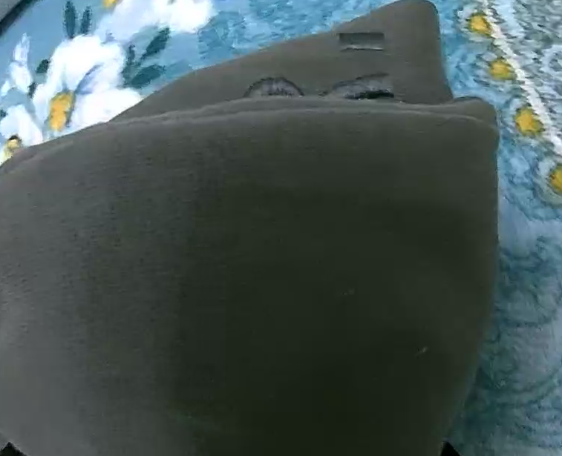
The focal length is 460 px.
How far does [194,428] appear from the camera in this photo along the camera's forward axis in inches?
2.86

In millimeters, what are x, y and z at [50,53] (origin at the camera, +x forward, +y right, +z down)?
(201, -112, -95)

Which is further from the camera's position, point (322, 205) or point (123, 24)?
point (123, 24)

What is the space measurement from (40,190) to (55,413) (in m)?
0.044

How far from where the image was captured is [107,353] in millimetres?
74

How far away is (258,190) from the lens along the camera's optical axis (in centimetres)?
7.6

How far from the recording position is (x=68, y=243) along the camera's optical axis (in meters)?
0.076

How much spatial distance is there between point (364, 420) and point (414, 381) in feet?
0.038

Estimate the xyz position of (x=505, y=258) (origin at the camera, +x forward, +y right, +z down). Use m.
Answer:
(0.103, 0.055, 0.005)

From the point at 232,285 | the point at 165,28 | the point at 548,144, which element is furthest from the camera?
the point at 165,28

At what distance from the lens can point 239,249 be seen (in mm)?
75

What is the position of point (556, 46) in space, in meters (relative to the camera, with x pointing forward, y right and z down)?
(0.091, 0.067, -0.047)

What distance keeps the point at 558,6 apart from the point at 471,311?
80 millimetres

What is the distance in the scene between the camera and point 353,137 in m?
0.079

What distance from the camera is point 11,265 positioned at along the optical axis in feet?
0.259

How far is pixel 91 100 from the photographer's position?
18.5cm

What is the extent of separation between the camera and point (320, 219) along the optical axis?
3.04 inches

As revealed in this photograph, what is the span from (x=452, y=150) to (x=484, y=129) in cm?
1.1

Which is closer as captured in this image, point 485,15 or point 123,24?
point 485,15

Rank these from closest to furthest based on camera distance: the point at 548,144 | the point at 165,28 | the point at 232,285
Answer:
1. the point at 232,285
2. the point at 548,144
3. the point at 165,28

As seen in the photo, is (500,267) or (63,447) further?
(500,267)

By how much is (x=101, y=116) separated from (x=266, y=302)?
143 mm

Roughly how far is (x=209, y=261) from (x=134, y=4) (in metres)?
0.141
